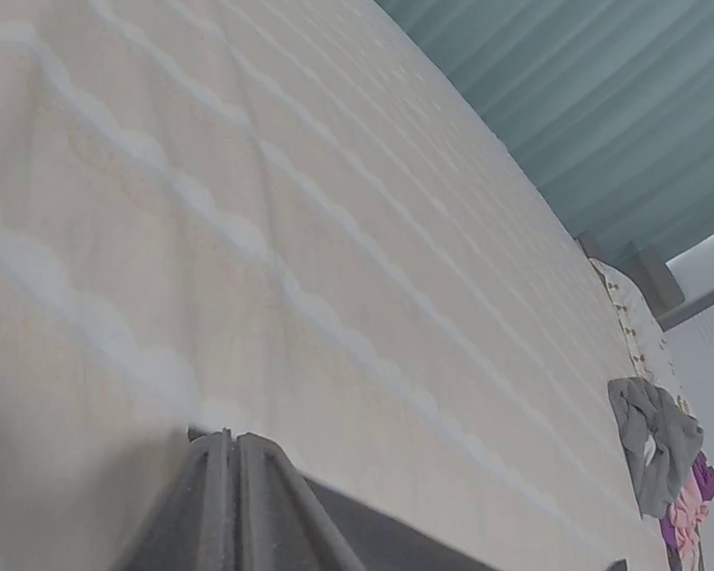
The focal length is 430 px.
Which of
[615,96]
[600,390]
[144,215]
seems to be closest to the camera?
[144,215]

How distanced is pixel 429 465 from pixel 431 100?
651 mm

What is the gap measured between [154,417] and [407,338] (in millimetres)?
168

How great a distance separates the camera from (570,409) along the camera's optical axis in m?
0.477

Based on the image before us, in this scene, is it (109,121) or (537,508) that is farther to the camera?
(537,508)

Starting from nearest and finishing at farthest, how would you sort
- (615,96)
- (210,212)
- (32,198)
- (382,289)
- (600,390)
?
(32,198)
(210,212)
(382,289)
(600,390)
(615,96)

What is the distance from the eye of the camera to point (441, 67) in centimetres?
139.8

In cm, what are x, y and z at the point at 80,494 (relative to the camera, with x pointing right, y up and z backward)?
(-6.8, -5.8, -9.2)

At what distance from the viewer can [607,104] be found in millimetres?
1429

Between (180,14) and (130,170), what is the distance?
0.169 m

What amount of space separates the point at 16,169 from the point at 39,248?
3.2cm

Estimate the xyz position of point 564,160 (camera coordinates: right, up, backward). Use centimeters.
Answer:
(82.1, 45.3, -159.8)

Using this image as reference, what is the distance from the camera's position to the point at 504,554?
247 mm

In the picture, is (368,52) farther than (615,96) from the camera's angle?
No

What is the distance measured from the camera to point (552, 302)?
64.2 cm

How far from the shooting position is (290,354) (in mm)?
178

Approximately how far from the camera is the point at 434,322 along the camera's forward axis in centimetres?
29.7

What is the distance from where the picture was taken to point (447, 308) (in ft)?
1.074

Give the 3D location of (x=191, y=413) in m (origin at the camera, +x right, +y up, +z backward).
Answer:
(-0.052, -0.043, -0.130)

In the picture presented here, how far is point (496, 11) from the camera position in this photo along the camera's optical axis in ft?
4.127

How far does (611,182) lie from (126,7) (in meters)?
1.881

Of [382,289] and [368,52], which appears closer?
[382,289]

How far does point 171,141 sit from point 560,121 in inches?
65.00
